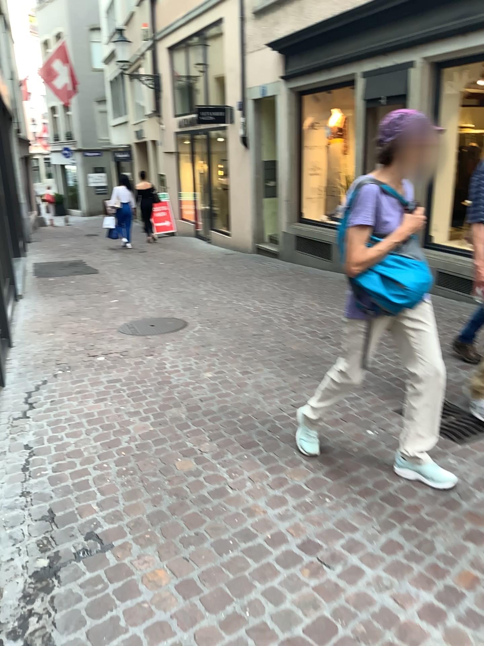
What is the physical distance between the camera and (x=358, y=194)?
227cm

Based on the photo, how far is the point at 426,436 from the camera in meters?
2.52

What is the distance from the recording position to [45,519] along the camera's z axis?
2.34 meters

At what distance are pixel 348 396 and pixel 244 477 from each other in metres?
1.13

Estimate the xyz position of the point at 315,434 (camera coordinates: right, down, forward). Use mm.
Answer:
(399, 635, 2891)

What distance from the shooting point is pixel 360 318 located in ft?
7.84

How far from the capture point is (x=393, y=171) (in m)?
2.22

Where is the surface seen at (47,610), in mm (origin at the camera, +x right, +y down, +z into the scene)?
(-663, 1011, 1844)

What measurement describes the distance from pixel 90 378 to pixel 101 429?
0.88m

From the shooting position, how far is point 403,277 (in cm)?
227

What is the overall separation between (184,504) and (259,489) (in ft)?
1.17

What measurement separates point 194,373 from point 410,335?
1.96 metres

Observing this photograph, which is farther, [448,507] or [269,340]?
[269,340]

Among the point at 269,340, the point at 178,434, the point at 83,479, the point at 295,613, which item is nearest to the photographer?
the point at 295,613

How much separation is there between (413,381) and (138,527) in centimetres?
138

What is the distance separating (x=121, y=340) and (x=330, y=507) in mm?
2965

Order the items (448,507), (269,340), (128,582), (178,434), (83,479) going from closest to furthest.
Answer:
(128,582)
(448,507)
(83,479)
(178,434)
(269,340)

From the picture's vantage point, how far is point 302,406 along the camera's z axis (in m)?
3.00

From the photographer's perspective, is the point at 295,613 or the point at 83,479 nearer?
the point at 295,613

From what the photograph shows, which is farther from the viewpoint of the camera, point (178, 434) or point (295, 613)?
point (178, 434)

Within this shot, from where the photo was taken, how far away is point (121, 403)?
11.6 feet

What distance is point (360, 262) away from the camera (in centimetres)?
227

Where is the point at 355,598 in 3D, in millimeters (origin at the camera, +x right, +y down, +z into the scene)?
(393, 967, 1843)
